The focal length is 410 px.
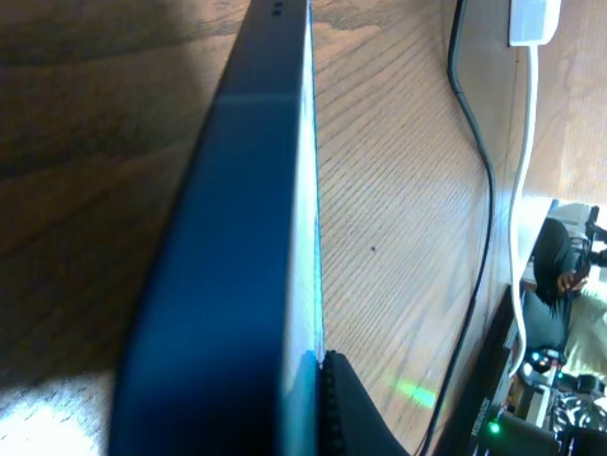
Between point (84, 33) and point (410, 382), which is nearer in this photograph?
point (84, 33)

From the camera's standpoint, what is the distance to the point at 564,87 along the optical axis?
612mm

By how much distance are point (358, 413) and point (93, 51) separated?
81 millimetres

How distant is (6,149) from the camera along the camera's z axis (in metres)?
0.071

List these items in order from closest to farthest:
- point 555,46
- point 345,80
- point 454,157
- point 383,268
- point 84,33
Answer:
point 84,33, point 345,80, point 383,268, point 454,157, point 555,46

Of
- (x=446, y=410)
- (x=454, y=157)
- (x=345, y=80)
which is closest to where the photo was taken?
(x=345, y=80)

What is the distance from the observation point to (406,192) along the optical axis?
21.7 cm

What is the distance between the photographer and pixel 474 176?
0.316 meters

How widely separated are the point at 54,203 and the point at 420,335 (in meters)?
0.254

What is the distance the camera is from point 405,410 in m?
0.289

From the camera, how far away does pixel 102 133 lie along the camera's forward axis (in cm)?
8.3

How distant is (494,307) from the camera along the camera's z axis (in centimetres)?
48.9

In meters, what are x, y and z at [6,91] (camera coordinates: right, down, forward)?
(-0.050, -0.023, 0.069)

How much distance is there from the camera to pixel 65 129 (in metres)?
0.077

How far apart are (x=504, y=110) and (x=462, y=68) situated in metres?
0.126

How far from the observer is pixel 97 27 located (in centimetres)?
7.9

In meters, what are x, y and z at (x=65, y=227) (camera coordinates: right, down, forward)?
(-0.047, 0.000, 0.081)

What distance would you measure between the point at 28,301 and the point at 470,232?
32.0 cm

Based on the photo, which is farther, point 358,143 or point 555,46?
point 555,46

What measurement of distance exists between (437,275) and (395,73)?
0.516 feet

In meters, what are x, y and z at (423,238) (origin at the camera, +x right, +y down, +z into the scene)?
(0.073, 0.007, 0.250)

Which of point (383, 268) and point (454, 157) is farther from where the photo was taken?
point (454, 157)
